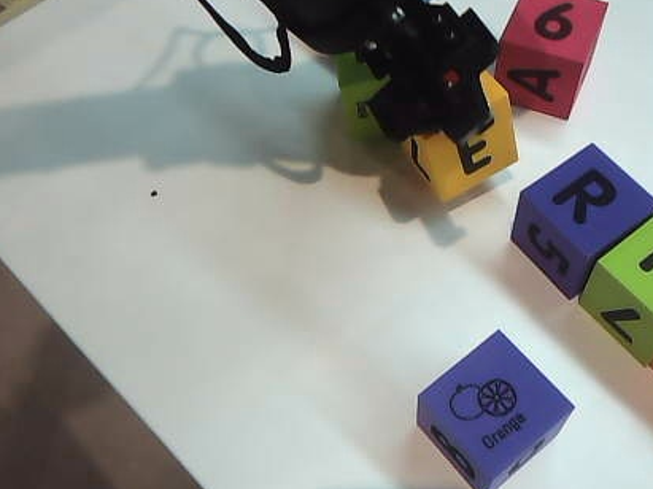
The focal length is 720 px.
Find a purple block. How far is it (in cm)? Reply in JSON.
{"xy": [493, 408], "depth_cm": 32.6}
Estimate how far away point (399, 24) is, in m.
0.296
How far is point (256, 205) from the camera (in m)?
0.435
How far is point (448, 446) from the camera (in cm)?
34.2
